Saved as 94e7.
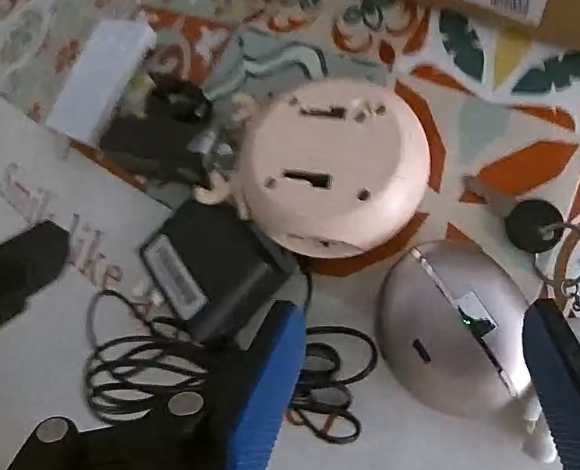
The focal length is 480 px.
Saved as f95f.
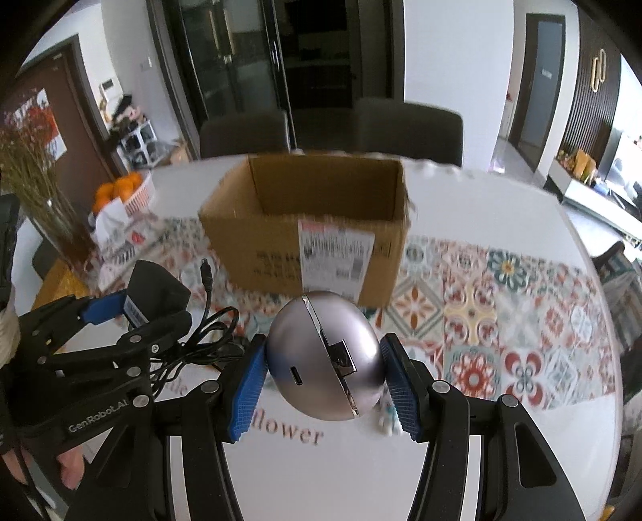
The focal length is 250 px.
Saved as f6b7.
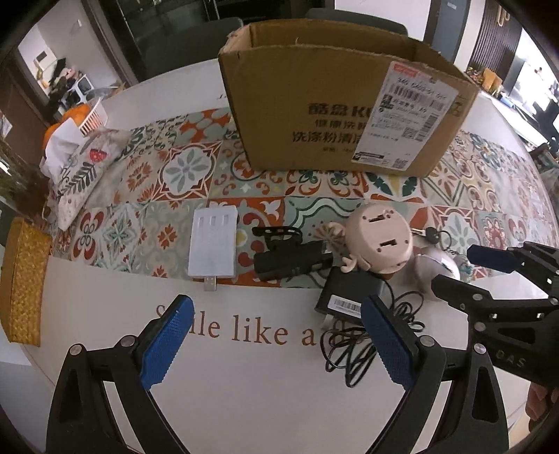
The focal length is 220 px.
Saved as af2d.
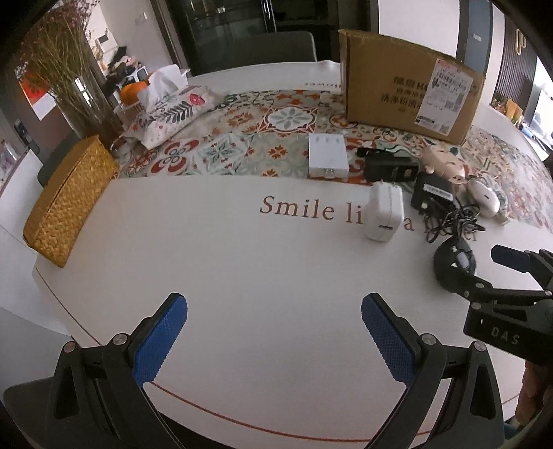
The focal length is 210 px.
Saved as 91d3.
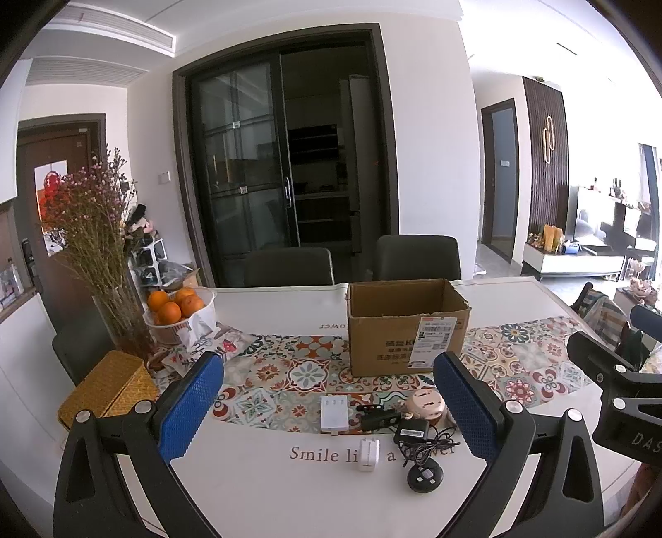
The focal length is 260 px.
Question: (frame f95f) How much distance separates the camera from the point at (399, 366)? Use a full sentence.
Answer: From where the picture was taken, the point at (399, 366) is about 8.7cm away.

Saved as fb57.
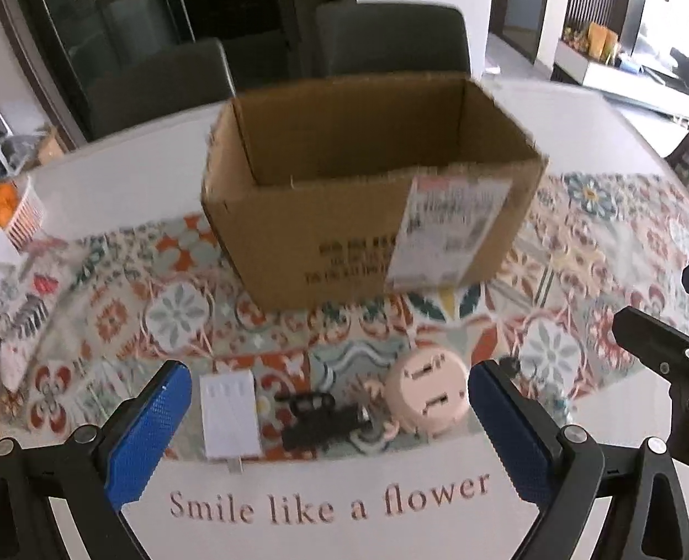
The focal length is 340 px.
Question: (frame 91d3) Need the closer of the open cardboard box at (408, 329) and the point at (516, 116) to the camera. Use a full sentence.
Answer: Between the open cardboard box at (408, 329) and the point at (516, 116), the one that comes first in depth is the open cardboard box at (408, 329).

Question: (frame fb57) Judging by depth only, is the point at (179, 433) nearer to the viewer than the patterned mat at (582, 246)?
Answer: Yep.

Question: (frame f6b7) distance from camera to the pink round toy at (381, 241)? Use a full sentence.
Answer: The range from the camera to the pink round toy at (381, 241) is 17.5cm.

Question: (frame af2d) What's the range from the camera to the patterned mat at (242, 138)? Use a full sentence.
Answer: The distance from the camera to the patterned mat at (242, 138) is 31.7cm.

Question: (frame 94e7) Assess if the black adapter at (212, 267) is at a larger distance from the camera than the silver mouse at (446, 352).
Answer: Yep.

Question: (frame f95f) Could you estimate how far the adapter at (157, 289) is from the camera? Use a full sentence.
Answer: The distance from the camera to the adapter at (157, 289) is 13.5cm.

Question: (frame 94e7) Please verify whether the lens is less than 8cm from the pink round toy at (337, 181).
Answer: Nope.

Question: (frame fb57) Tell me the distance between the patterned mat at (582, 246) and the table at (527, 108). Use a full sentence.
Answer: In the real scene, the patterned mat at (582, 246) and the table at (527, 108) are separated by 32.2cm, point to point.

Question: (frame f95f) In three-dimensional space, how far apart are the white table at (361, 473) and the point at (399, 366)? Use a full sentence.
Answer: The white table at (361, 473) and the point at (399, 366) sit about 23.3cm from each other.

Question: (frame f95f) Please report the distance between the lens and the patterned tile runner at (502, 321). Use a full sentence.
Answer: The patterned tile runner at (502, 321) has a depth from the camera of 30.4cm.

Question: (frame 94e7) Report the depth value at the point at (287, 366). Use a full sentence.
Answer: From the lens, the point at (287, 366) is about 11.1cm away.

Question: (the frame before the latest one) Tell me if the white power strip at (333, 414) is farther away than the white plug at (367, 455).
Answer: Yep.

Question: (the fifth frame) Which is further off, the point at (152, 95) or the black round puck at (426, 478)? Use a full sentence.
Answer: Ranking the point at (152, 95) and the black round puck at (426, 478) by depth, the farther comes out as the point at (152, 95).

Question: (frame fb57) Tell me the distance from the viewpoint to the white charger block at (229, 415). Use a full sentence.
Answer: The z-distance from the camera to the white charger block at (229, 415) is 26.0cm.

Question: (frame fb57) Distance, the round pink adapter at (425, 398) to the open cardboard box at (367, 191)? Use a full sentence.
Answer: The open cardboard box at (367, 191) lies at a distance from the round pink adapter at (425, 398) of about 15.6cm.

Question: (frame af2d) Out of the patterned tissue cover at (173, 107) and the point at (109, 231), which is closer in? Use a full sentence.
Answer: Comparing the patterned tissue cover at (173, 107) and the point at (109, 231), the smaller distance from the camera belongs to the point at (109, 231).

